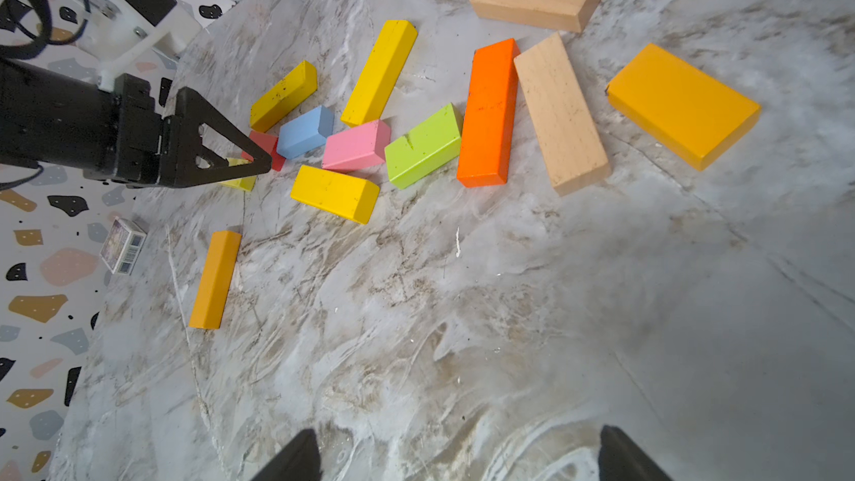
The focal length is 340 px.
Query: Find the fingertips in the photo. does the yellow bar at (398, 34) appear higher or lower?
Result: The yellow bar at (398, 34) is higher in the photo.
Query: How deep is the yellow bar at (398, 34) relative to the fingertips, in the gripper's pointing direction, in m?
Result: The approach-axis offset between the TCP and the yellow bar at (398, 34) is 0.261 m.
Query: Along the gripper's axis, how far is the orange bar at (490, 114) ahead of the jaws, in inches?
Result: In the gripper's forward direction, the gap from the tips to the orange bar at (490, 114) measures 6.4 in.
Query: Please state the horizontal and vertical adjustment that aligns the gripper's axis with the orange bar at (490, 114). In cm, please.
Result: The sideways and vertical offset from the gripper's axis to the orange bar at (490, 114) is 1.6 cm right and 6.4 cm up.
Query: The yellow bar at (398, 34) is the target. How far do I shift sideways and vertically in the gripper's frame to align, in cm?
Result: To center the yellow bar at (398, 34) on the tool axis, the gripper moves 5.4 cm left and 11.0 cm up.
